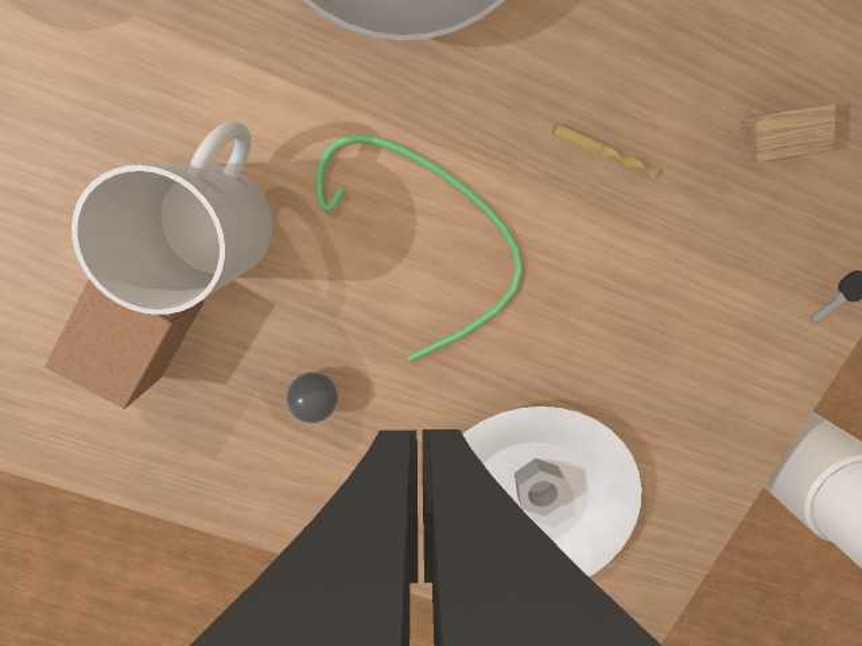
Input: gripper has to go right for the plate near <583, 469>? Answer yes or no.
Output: yes
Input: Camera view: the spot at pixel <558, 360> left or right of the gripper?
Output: right
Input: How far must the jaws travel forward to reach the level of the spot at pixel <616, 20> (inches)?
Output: 12.0
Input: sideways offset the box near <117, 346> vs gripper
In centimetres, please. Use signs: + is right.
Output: -20.3
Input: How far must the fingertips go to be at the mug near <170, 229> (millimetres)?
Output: 351
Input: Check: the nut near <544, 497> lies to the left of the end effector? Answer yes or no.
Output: no
